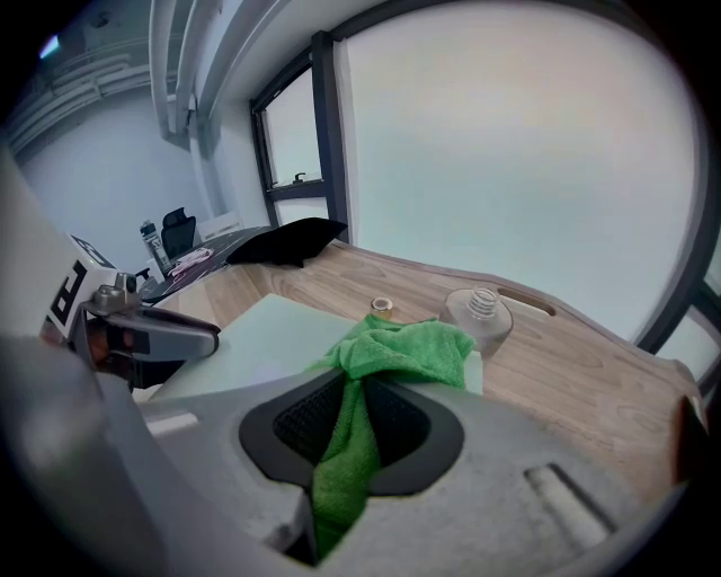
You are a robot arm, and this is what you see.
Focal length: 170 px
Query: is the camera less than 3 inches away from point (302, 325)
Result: No
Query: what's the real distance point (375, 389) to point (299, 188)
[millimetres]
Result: Looks like 1236 millimetres.
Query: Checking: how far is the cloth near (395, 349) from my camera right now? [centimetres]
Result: Roughly 9.4 centimetres from the viewpoint.
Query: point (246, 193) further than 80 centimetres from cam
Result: Yes
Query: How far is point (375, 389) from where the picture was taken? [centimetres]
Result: Depth: 8.6 centimetres.
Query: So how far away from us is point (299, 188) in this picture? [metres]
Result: About 1.016 metres from the camera.
